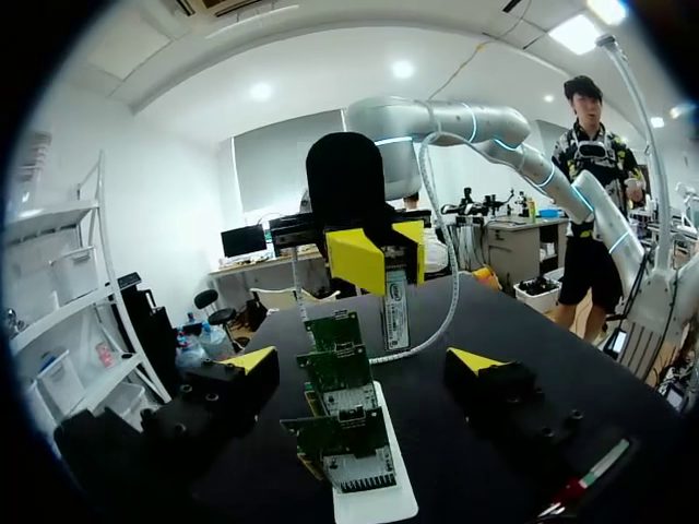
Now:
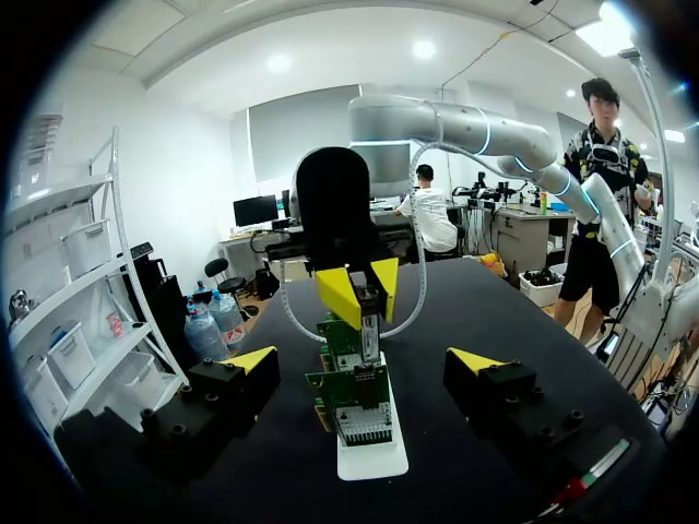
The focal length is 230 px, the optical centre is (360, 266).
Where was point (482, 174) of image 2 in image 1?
[467, 189]
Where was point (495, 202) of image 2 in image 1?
[483, 216]
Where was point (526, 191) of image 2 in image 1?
[514, 202]
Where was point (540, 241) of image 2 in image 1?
[532, 250]
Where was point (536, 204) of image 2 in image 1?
[525, 214]
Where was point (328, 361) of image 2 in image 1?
[313, 399]
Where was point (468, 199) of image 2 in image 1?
[455, 216]
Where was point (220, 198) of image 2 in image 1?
[207, 229]
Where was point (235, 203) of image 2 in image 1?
[223, 234]
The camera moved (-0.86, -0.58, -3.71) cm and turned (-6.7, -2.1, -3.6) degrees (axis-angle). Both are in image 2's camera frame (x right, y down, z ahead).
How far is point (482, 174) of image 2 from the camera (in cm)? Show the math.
Match in image 1: (467, 189)
Lens distortion: too large to triangulate
Depth ≈ 201.4 cm
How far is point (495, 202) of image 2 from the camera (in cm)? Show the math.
Match in image 1: (483, 216)
Lens distortion: too large to triangulate
Depth ≈ 189.5 cm
